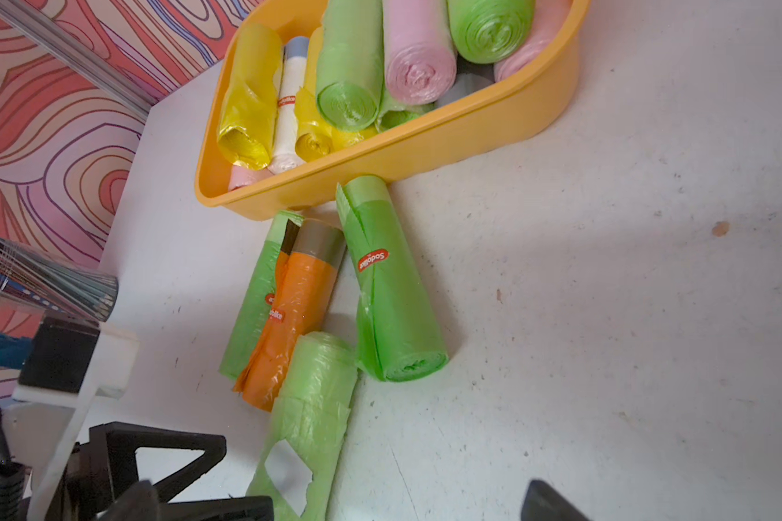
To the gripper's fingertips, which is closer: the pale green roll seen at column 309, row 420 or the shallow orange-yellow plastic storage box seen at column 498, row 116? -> pale green roll
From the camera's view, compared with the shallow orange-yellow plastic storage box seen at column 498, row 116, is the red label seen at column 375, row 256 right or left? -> left
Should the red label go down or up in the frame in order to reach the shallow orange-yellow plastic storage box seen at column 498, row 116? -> up
